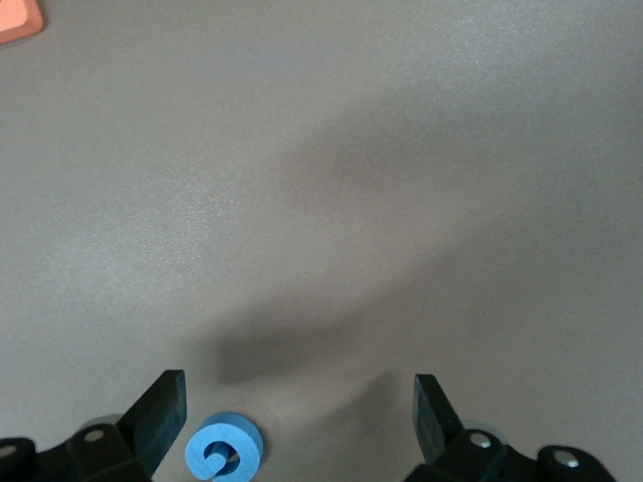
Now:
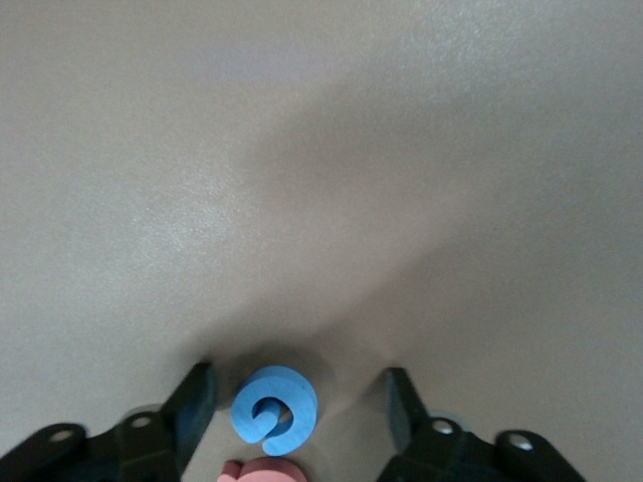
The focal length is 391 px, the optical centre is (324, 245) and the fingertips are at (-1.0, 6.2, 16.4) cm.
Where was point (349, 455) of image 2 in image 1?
out of view
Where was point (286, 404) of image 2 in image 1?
[234, 448]
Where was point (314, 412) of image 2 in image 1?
[259, 455]
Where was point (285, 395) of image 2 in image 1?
[233, 440]
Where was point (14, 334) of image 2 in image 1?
out of view
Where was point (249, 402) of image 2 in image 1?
[201, 444]
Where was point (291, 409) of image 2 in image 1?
[238, 452]
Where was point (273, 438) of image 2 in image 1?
[222, 476]
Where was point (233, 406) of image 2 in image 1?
[188, 446]
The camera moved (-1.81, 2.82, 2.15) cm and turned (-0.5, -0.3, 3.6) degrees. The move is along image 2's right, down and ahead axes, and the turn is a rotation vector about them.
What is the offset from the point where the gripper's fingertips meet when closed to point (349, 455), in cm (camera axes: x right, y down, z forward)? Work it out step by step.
Match in image 1: out of view, so can't triangulate
Estimated depth: about 15.5 cm
Right of the camera = (x - centre x) * depth / focal length = (349 - 324) * 15.5 / 391 = 1.0 cm
Down from the camera = (y - centre y) * depth / focal length = (455 - 245) * 15.5 / 391 = 8.3 cm
From the fingertips = (right, down, depth) - fingertips = (1.0, 8.3, 15.5) - (-1.0, 6.2, 16.4) = (2.0, 2.1, -0.9) cm
Is that point where the fingertips would close? no
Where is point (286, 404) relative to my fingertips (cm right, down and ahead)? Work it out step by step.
Match in image 1: (234, 448)
Lens distortion: small
With the camera's turn undone = (234, 448) rotated by (0.5, 0.3, -3.6) degrees = (249, 449)
Parallax in y = 449 - 404 = 45 px
Pixels from centre = 449 - 245 = 204 px
Depth = (focal length * move down - pixels from centre * move ahead) / parallax = (391 * 2.82 - 204 * 2.15) / 45 = (1102.62 - 438.6) / 45 = 664.02 / 45 = 14.8 cm
Right of the camera = (x - centre x) * depth / focal length = (286 - 324) * 14.8 / 391 = -1.4 cm
Down from the camera = (y - centre y) * depth / focal length = (404 - 245) * 14.8 / 391 = 6.0 cm
From the fingertips = (right, down, depth) - fingertips = (-1.4, 6.0, 14.8) - (-1.0, 6.2, 16.4) = (-0.4, -0.2, -1.6) cm
Is that point where the fingertips would close? yes
